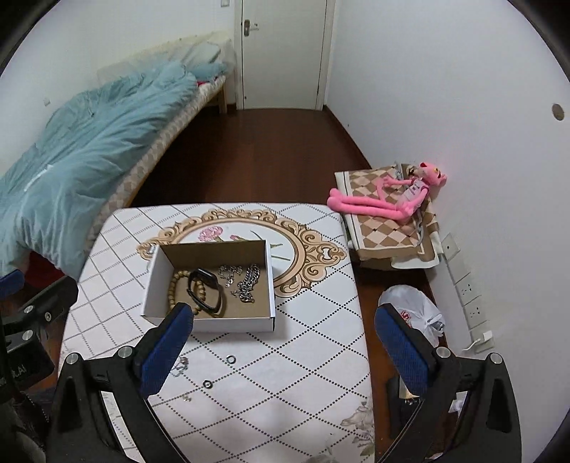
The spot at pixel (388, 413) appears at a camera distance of 521 mm.
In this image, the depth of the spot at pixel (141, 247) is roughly 383 mm.
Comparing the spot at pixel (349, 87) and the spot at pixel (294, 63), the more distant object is the spot at pixel (294, 63).
